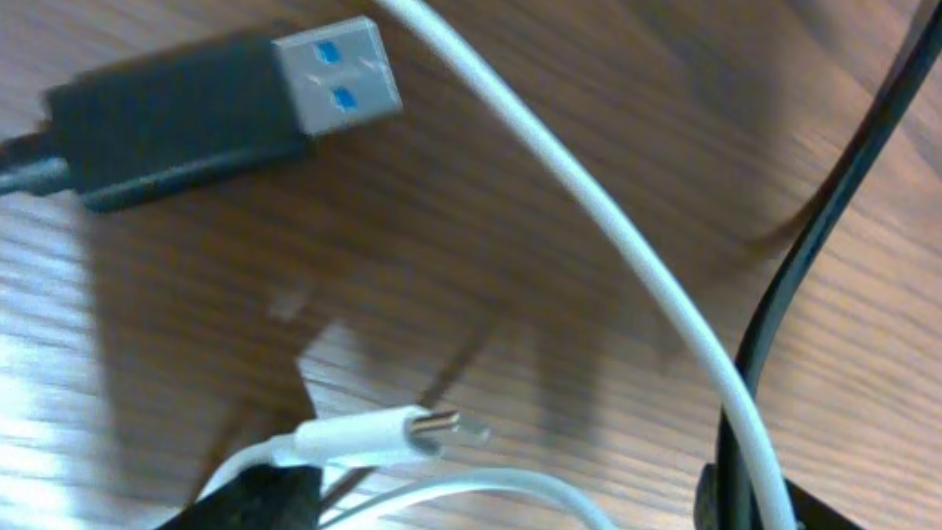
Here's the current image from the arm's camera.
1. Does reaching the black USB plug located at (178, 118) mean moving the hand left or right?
Left
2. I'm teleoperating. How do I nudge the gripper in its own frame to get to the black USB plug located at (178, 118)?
Left: 4.1 cm, up: 5.8 cm, forward: 0.5 cm
